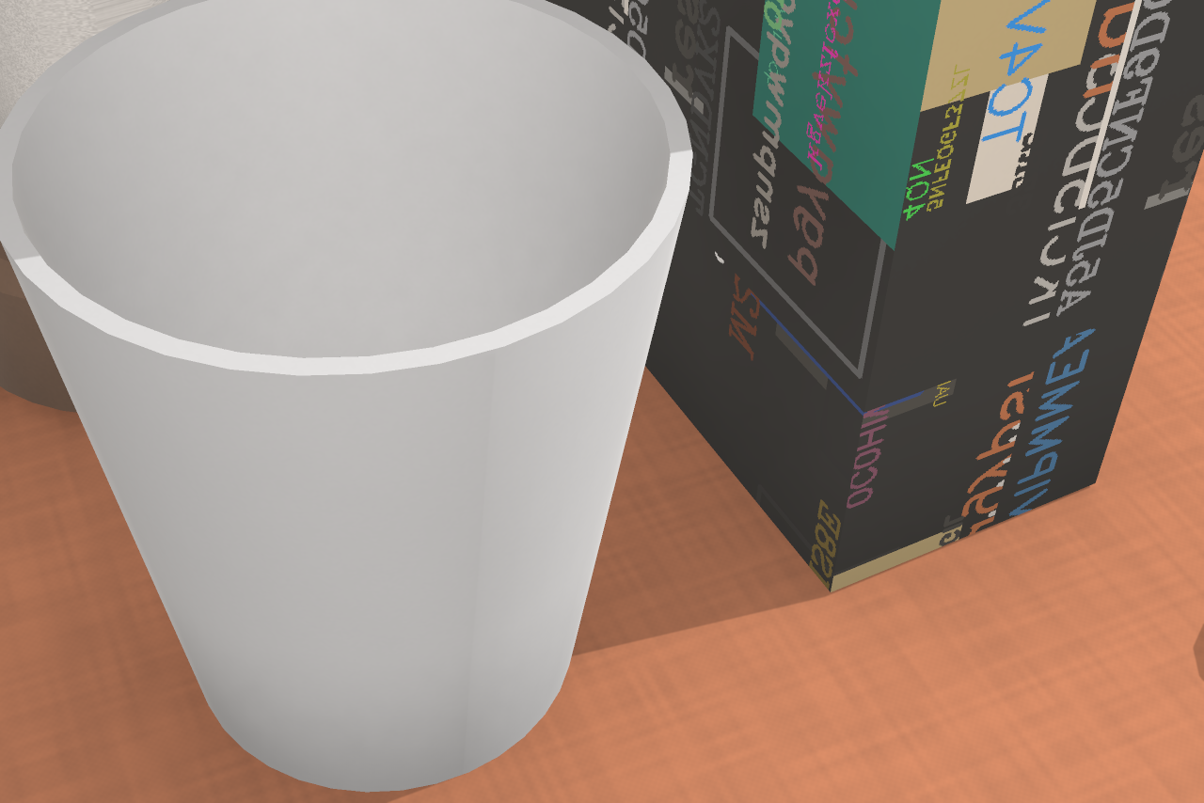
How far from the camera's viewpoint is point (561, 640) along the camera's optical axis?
0.27 metres

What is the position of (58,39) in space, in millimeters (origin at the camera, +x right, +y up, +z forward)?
(-91, 61, 293)

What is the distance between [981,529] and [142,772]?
0.15 m

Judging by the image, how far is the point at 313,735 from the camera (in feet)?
0.86

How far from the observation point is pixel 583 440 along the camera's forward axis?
9.06 inches

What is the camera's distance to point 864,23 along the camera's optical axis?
9.65 inches

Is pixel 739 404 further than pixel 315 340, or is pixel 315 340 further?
pixel 739 404

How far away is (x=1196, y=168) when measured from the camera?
0.28 meters

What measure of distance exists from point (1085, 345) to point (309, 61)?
0.14m

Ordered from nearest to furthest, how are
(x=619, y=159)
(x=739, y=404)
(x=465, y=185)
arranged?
(x=619, y=159) → (x=465, y=185) → (x=739, y=404)

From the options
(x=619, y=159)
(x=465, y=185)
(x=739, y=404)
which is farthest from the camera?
(x=739, y=404)

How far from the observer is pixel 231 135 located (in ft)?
0.88

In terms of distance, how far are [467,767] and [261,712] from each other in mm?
35

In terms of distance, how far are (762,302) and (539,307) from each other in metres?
0.04

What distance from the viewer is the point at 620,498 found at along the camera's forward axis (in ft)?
1.07

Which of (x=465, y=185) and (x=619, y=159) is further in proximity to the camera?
(x=465, y=185)

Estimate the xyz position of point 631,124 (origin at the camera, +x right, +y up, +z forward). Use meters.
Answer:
(0.004, 0.039, 0.248)

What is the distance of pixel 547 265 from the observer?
277mm

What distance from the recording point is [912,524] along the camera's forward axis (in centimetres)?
30.8

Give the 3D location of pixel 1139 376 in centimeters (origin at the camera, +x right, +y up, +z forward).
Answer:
(10.9, 0.5, 35.5)

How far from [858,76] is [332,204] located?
0.288ft

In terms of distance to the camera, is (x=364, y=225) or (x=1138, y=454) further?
(x=1138, y=454)

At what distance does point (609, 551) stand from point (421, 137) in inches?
3.34
